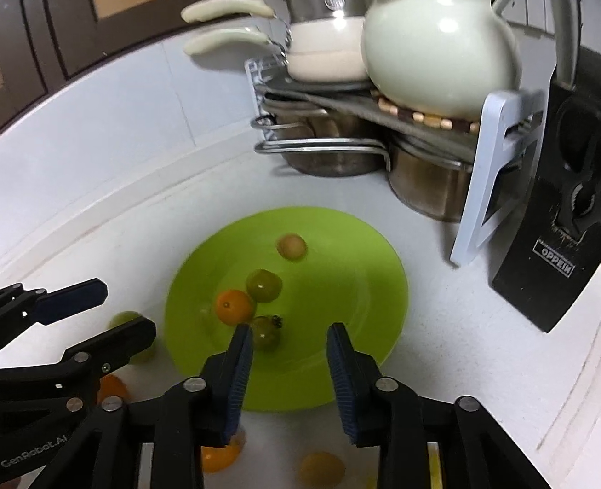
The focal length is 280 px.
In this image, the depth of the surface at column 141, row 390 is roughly 20 cm.
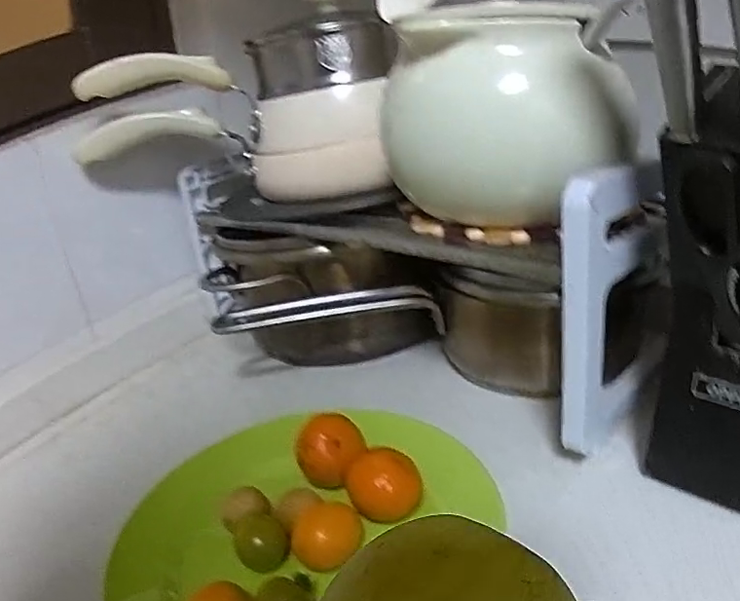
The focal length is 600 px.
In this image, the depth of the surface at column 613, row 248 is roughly 29 cm.
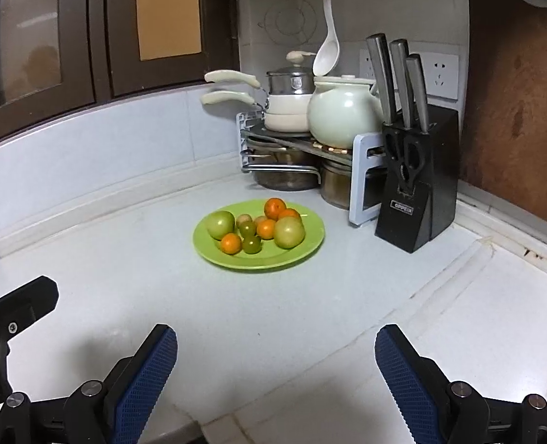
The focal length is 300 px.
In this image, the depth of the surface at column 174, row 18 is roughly 61 cm.
